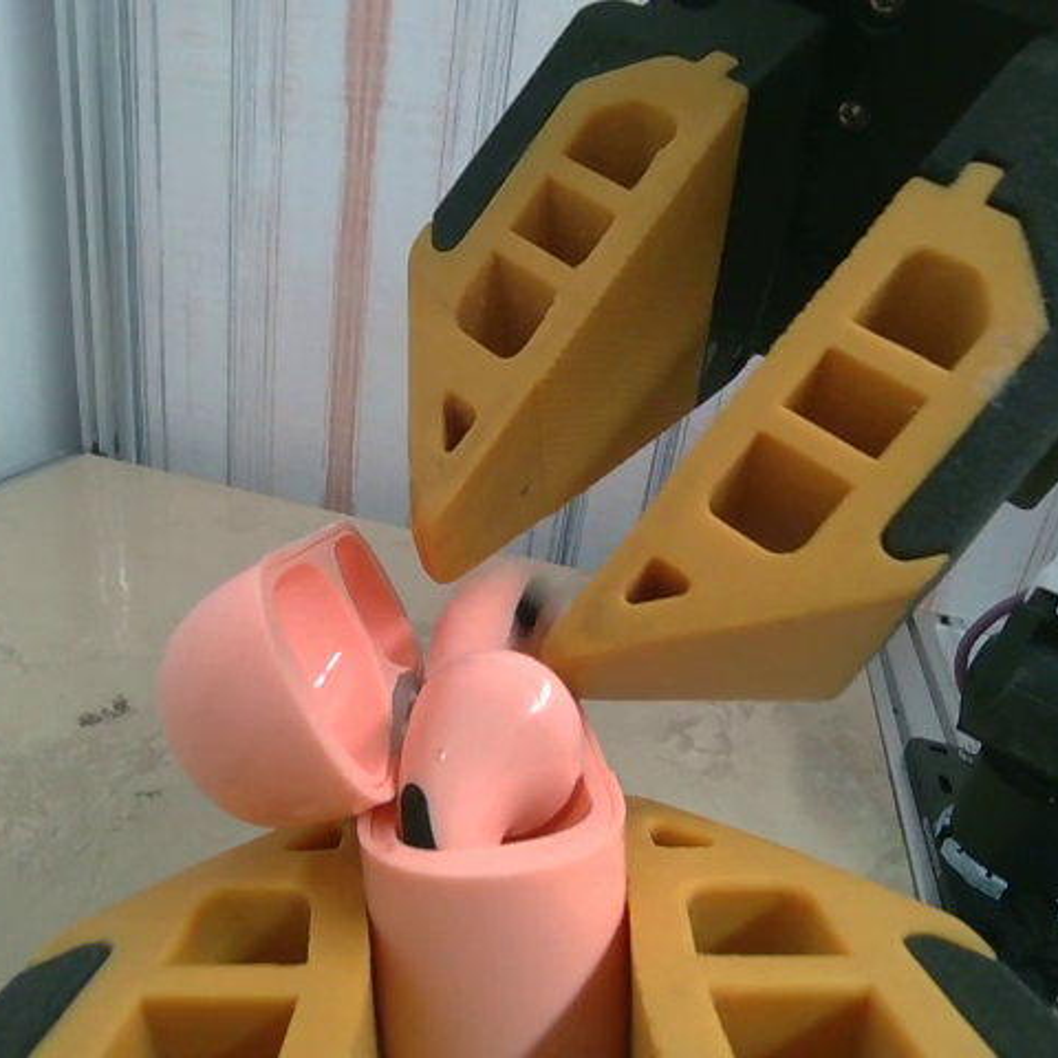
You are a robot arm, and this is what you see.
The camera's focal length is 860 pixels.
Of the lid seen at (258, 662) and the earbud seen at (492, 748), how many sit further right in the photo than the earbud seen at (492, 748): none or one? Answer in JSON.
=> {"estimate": "none"}
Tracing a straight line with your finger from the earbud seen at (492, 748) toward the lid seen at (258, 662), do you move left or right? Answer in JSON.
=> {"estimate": "left"}
